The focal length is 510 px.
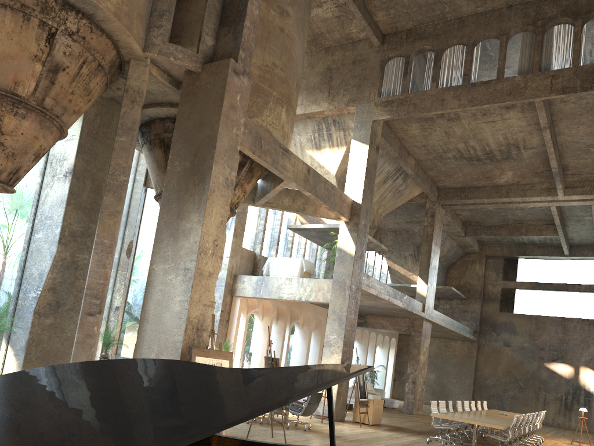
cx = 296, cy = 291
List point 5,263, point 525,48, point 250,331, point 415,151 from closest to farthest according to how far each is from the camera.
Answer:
point 525,48, point 415,151, point 5,263, point 250,331

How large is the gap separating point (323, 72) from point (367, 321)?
33.6 feet

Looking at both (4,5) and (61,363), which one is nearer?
(4,5)

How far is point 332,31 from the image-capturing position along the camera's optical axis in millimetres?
15622

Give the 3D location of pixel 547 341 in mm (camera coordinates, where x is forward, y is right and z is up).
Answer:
(26731, 13155, -2606)

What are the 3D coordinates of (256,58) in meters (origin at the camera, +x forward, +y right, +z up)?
(11.13, -0.89, 5.10)

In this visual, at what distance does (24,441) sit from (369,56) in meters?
16.4

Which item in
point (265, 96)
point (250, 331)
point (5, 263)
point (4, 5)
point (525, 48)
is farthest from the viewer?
point (250, 331)

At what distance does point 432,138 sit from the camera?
55.5 feet

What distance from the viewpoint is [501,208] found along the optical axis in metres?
22.7

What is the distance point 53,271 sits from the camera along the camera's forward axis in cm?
1004

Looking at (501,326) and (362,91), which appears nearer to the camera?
(362,91)

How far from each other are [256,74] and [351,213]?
5.10 metres

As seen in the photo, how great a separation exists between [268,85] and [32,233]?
5.96 meters

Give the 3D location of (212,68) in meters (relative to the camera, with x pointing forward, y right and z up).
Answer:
(8.92, -1.48, 3.90)

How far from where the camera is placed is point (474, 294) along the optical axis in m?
28.8

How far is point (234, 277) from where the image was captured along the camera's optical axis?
17.2 metres

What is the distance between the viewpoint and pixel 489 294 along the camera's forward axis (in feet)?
94.2

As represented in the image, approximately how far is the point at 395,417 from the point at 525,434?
4.76 meters

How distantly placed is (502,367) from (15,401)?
28969mm

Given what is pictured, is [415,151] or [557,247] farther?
[557,247]

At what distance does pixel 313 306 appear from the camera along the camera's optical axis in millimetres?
21230

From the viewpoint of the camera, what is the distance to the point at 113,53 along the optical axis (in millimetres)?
8671
